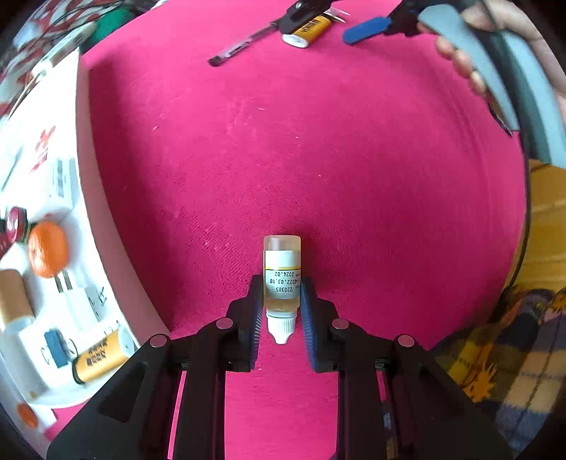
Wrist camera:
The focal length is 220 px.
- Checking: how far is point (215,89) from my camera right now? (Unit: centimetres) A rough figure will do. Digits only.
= 14
